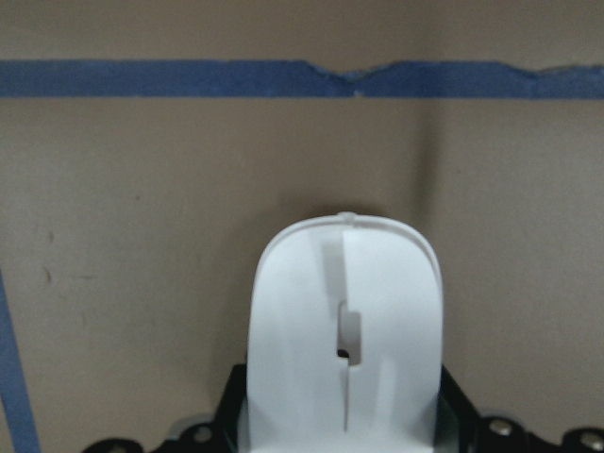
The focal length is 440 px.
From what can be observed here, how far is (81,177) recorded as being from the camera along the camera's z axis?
131 mm

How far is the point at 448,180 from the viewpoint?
13.2cm

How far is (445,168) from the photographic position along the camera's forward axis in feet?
0.431

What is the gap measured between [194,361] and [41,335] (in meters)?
0.052

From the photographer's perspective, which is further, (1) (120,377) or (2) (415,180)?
(1) (120,377)

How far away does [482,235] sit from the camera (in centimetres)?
13.8

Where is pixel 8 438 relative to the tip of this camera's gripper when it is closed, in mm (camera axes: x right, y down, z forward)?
(-121, 21, 1)

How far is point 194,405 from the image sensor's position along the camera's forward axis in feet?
0.518

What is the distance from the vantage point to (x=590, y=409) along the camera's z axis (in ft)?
0.526

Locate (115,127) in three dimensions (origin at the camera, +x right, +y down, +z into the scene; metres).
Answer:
(-0.054, -0.028, 0.127)

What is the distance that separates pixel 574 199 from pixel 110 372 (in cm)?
16.3

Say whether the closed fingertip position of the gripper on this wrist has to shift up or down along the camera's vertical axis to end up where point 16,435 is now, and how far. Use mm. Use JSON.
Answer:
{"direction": "down", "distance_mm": 20}

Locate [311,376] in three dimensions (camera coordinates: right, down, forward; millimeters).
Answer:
(2, 44, 130)

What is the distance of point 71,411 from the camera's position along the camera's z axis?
0.158 meters

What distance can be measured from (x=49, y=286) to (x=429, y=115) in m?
0.130

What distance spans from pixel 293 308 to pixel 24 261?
88 millimetres

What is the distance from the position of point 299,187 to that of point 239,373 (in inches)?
2.55

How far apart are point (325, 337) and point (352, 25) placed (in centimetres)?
8.8

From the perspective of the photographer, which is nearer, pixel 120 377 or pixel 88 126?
pixel 88 126

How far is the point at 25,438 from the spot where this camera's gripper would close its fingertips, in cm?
11.7

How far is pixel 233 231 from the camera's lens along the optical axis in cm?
13.7

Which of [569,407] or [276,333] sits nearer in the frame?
[276,333]

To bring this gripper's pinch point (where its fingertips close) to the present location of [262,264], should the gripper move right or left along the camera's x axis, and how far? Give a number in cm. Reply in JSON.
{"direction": "left", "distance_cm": 2.4}

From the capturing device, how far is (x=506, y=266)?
14.2cm

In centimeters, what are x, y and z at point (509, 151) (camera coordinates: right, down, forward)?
(6.1, -2.2, 13.0)
